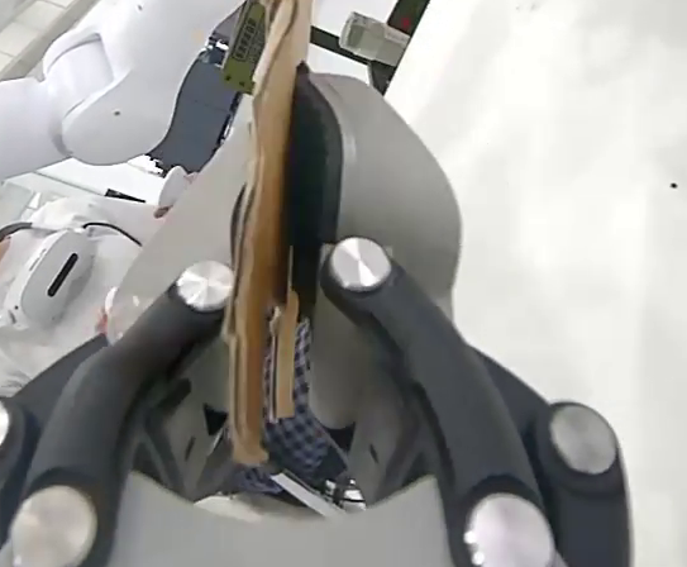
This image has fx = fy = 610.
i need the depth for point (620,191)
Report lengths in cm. 29.7 cm
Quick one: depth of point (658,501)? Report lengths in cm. 25.4 cm
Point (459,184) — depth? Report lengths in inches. 18.0 in
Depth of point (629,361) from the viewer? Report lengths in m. 0.278 m
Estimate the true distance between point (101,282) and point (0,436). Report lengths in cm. 94.4 cm
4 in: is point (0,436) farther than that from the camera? No
